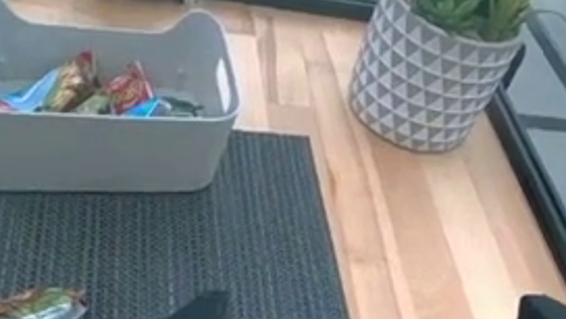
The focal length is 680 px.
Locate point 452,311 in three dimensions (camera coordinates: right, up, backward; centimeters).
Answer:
(13.1, -11.7, -50.7)

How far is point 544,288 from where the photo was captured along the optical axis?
0.545 metres

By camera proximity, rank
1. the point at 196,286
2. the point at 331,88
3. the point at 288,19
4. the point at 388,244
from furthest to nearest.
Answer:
1. the point at 288,19
2. the point at 331,88
3. the point at 388,244
4. the point at 196,286

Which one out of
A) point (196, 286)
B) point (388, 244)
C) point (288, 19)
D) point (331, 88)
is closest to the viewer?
point (196, 286)

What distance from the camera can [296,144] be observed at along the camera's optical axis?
606 millimetres

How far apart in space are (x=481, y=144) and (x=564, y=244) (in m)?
0.142

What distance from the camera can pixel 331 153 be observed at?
611 millimetres

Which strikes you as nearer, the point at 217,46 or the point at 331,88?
the point at 217,46

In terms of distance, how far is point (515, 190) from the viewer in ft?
2.069

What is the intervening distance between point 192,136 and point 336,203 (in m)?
0.146

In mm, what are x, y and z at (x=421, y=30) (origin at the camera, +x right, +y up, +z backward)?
(115, 105, -565)

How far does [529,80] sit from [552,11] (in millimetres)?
675

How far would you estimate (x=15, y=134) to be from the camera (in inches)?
17.83

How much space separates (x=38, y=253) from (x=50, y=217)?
0.033 meters

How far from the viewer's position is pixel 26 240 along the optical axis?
466 mm

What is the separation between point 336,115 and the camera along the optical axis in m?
0.651

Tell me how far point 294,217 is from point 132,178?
130mm

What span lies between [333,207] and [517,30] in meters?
0.220

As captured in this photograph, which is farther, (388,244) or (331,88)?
(331,88)

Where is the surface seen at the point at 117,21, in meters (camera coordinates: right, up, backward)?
(-0.160, 0.132, -0.677)

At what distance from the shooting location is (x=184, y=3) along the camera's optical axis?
2.386ft

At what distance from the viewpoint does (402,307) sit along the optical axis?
0.500m

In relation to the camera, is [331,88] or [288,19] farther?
[288,19]
